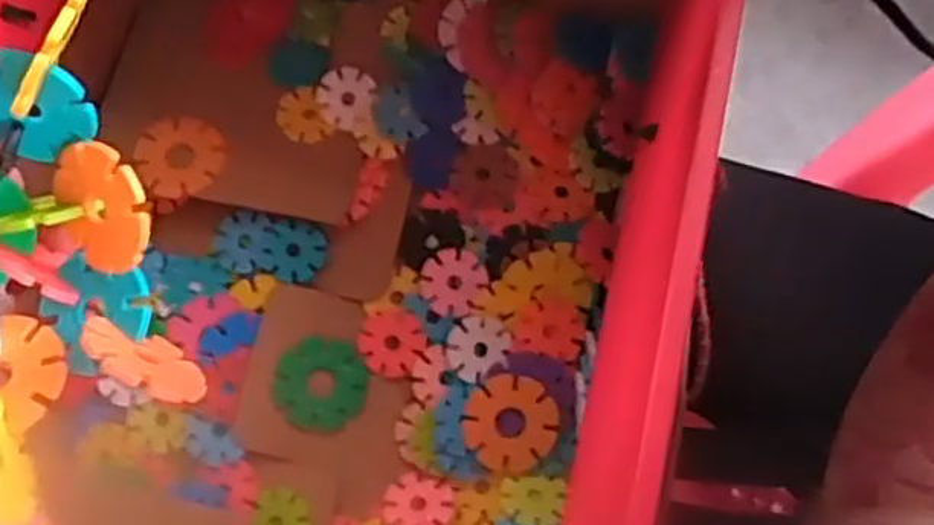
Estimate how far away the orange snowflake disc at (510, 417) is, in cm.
43.5
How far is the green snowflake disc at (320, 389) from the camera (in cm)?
45.4
